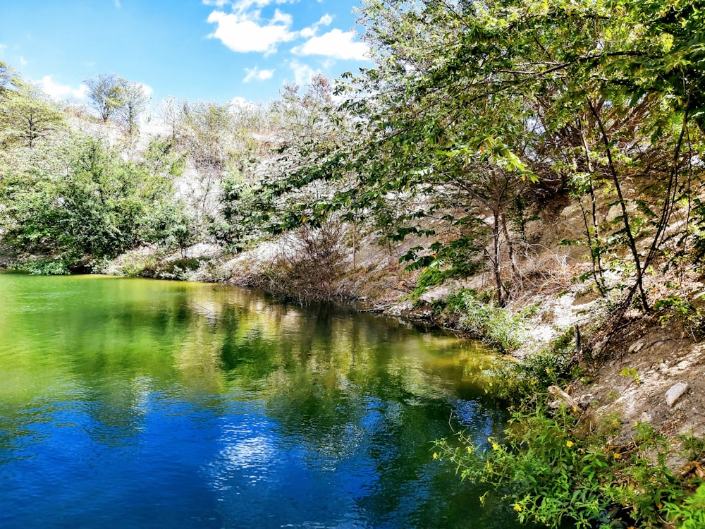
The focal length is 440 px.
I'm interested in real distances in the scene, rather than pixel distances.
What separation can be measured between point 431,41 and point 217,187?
26067 mm

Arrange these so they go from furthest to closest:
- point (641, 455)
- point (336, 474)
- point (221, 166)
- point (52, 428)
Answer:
1. point (221, 166)
2. point (52, 428)
3. point (336, 474)
4. point (641, 455)

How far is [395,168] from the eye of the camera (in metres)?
5.44

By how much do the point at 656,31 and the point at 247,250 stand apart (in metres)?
26.2

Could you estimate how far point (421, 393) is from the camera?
8.02 metres

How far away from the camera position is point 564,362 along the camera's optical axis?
23.6ft

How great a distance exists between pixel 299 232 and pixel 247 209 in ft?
22.1

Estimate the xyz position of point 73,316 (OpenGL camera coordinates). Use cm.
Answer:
(-949, -176, -1503)

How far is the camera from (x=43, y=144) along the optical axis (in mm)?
33344

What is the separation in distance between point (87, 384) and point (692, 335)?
964cm

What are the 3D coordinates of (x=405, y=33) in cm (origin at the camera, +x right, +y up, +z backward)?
(162, 711, -1360)

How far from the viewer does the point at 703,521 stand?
293 cm

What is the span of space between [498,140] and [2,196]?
132ft

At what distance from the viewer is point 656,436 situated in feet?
13.7

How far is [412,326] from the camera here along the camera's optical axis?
1457 cm

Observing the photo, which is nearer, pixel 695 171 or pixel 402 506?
pixel 402 506

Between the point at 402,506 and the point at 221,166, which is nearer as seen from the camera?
the point at 402,506

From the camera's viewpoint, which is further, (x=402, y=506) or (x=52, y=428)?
(x=52, y=428)

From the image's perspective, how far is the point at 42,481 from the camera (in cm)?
500

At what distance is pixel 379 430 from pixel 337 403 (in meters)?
1.25

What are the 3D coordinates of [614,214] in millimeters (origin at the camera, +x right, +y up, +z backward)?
(7683, 1458, -12961)

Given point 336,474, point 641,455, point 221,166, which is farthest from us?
point 221,166

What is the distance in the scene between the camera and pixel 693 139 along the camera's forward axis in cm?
536
